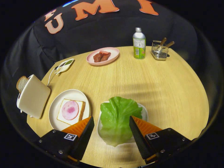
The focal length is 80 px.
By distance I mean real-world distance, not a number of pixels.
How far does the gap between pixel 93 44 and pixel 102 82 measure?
1.736ft

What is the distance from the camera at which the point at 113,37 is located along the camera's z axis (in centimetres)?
52.3

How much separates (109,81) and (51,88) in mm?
379

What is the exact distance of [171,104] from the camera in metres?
0.184

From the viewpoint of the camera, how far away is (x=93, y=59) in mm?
455

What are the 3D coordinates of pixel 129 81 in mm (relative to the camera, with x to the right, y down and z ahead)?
(68, -12, 287)

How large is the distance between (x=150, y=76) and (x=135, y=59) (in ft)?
0.502

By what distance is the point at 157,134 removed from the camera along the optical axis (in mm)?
58

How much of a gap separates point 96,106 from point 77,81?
19.6 centimetres

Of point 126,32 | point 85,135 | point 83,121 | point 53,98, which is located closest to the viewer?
point 85,135

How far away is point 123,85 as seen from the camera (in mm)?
281

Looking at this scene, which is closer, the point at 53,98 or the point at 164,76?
the point at 164,76

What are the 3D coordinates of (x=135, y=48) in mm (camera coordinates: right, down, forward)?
(113, -193, 317)

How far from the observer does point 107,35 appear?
1.686ft

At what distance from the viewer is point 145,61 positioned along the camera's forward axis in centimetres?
34.4

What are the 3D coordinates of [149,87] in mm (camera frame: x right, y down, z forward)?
(134, 14, 248)

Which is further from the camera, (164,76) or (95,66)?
(95,66)

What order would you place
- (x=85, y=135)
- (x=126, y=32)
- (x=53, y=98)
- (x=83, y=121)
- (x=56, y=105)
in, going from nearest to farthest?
(x=85, y=135) → (x=83, y=121) → (x=56, y=105) → (x=53, y=98) → (x=126, y=32)

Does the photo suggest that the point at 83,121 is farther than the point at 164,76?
No

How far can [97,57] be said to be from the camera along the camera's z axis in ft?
1.311

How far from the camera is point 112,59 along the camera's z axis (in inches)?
14.44

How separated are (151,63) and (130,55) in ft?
0.448

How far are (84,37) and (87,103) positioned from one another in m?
0.669
